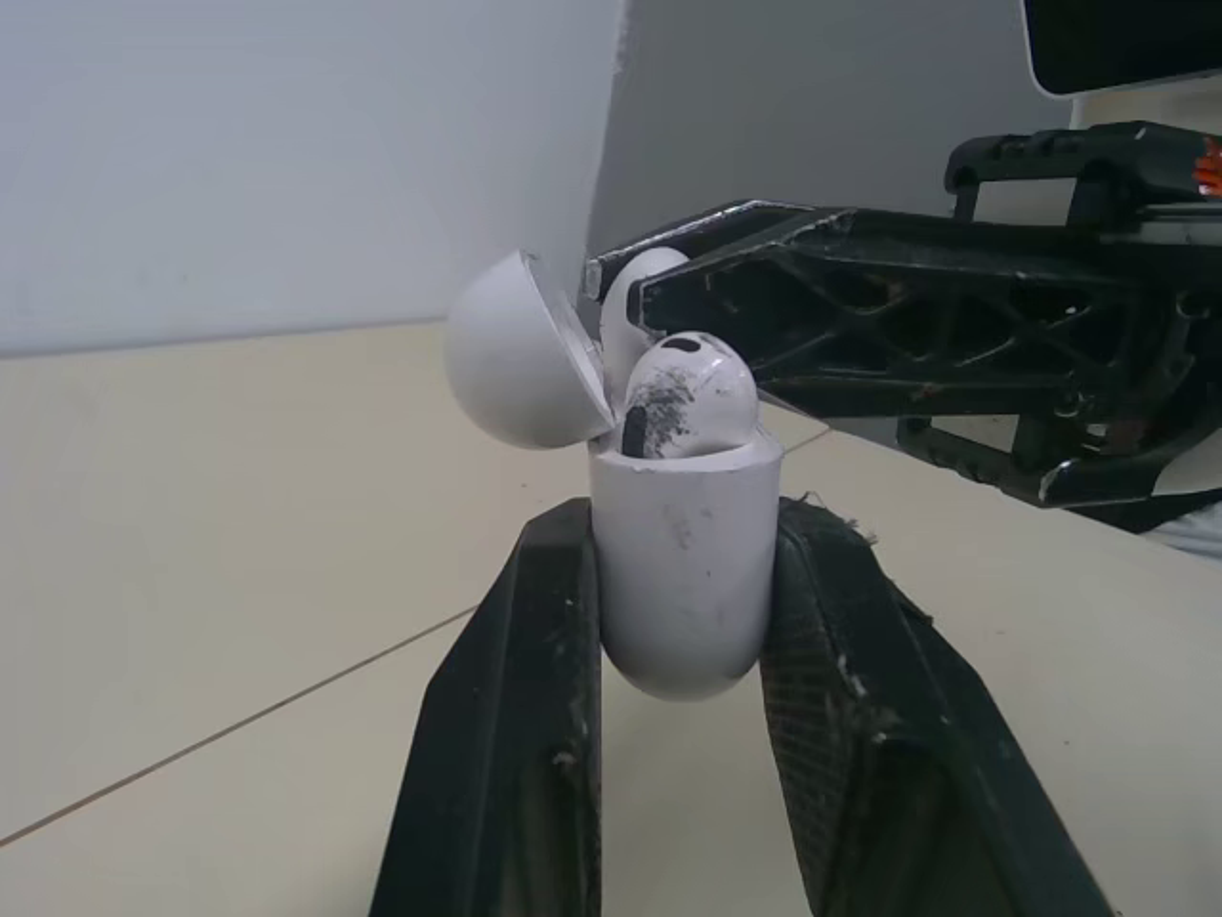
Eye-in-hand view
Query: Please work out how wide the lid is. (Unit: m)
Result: To grasp the lid, the gripper must open about 0.015 meters.
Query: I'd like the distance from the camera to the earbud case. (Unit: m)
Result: The distance from the camera to the earbud case is 0.073 meters.
